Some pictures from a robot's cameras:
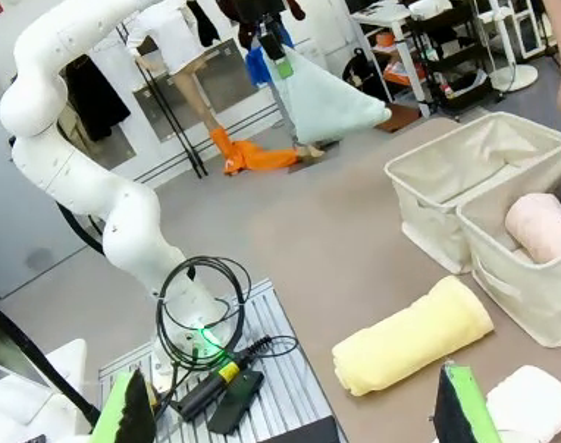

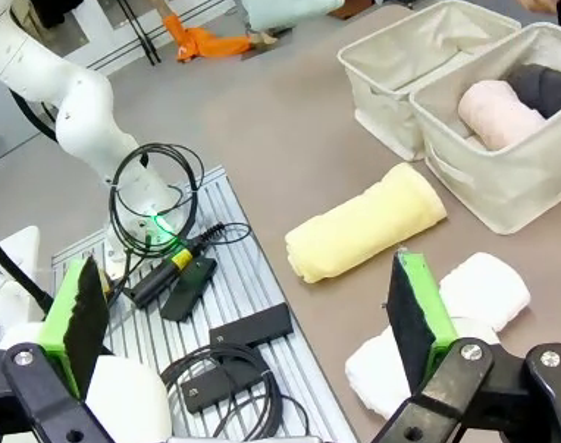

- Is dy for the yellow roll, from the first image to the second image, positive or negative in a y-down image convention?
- negative
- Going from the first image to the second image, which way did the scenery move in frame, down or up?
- up
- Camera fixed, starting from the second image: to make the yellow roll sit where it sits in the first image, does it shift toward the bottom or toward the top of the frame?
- toward the bottom
